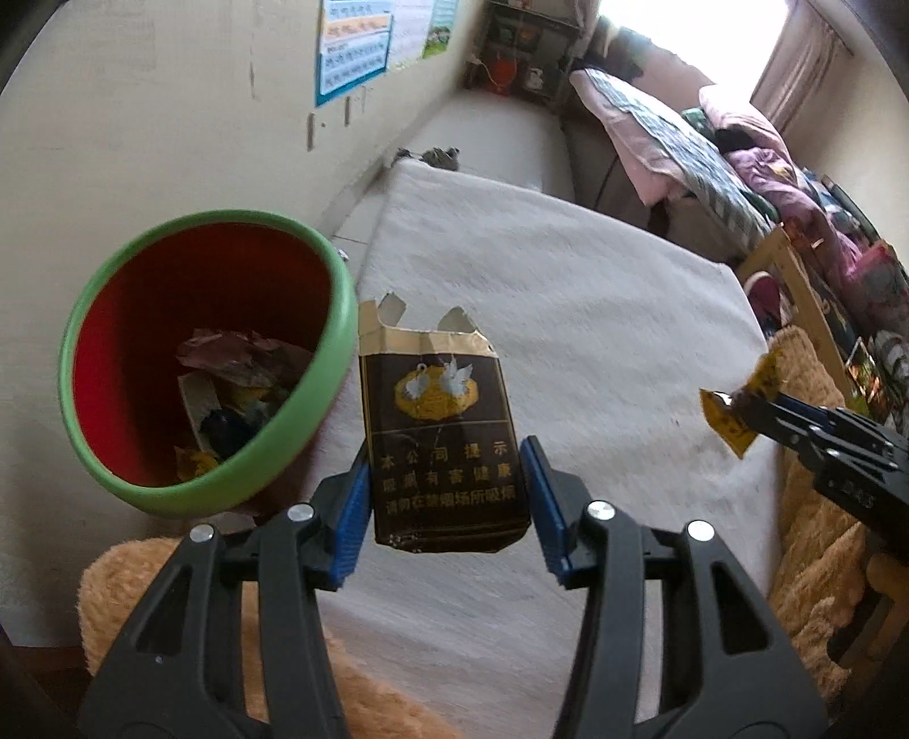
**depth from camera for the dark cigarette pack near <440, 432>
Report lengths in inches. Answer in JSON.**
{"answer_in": 4.3}

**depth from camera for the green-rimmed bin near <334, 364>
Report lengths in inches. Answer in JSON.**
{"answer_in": 7.0}

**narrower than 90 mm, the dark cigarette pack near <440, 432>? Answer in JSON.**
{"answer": true}

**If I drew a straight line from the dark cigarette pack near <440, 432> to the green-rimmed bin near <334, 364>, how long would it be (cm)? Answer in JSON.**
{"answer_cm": 9.4}

